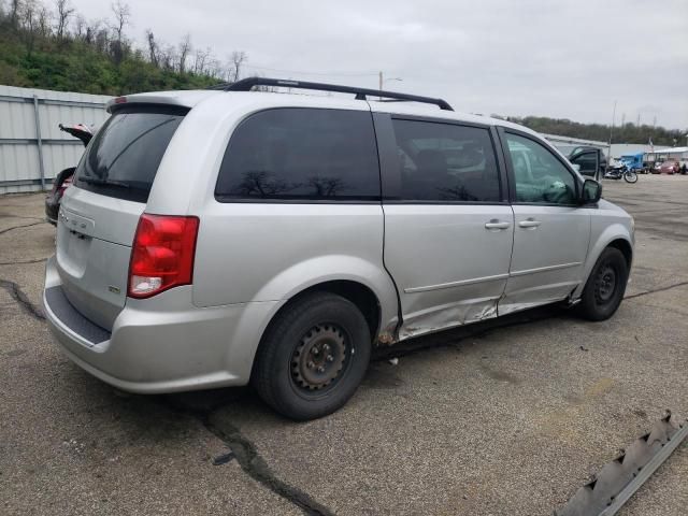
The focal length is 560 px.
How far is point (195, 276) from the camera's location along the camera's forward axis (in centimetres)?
257

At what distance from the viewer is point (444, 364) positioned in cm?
401

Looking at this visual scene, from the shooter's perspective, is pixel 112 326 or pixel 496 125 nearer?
pixel 112 326

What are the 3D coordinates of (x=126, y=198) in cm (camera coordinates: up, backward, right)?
(29, -277, -108)

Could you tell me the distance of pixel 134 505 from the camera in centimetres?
237

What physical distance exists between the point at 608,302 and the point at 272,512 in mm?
4037

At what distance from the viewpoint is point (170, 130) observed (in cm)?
280

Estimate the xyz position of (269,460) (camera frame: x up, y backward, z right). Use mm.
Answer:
(-988, -2732, -364)

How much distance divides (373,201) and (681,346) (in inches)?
123

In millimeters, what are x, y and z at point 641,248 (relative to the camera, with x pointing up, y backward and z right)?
(156, -9539, 5062)

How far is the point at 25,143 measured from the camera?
495 inches

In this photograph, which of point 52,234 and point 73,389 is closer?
point 73,389

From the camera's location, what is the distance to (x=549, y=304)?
4.95 meters

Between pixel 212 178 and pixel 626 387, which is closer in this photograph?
pixel 212 178

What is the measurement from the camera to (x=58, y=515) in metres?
2.29

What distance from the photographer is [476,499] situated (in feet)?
8.25

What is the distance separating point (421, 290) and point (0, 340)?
3083 millimetres

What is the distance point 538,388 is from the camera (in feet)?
12.1

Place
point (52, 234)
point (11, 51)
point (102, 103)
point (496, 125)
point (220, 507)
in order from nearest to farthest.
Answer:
point (220, 507) → point (496, 125) → point (52, 234) → point (102, 103) → point (11, 51)

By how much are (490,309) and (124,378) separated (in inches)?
102

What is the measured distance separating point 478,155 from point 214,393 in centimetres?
238

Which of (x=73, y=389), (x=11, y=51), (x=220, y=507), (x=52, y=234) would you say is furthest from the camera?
(x=11, y=51)

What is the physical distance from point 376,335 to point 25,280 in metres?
4.15
